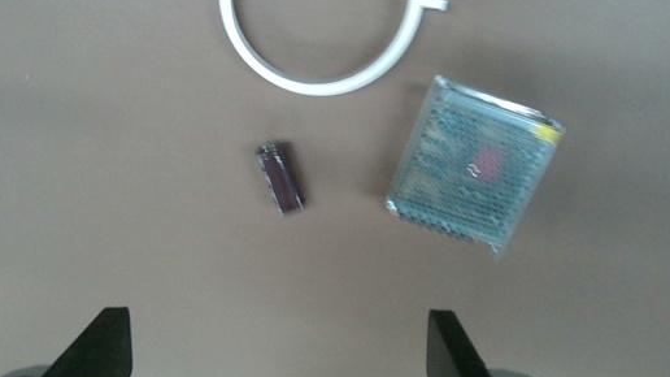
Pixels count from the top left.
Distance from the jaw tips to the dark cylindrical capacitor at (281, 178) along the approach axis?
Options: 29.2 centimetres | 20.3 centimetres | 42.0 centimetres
29.2 centimetres
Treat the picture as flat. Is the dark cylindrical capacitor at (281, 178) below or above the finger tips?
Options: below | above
above
